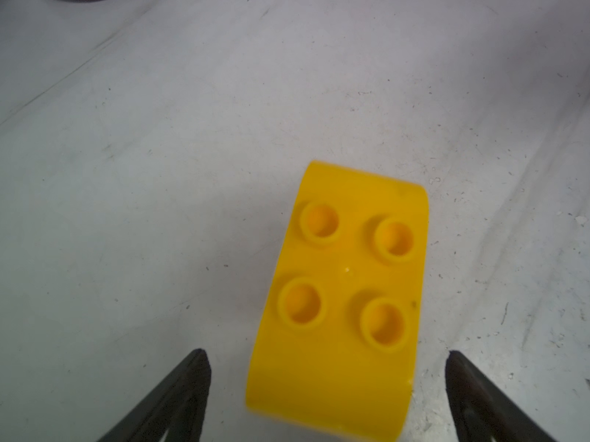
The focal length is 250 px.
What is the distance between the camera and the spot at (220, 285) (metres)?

0.14 metres

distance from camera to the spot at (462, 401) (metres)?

0.07 metres

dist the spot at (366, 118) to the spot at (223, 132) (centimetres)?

10 centimetres

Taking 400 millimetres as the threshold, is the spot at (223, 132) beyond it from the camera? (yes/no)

no

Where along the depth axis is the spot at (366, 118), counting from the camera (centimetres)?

17 centimetres

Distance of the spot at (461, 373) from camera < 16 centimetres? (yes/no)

yes

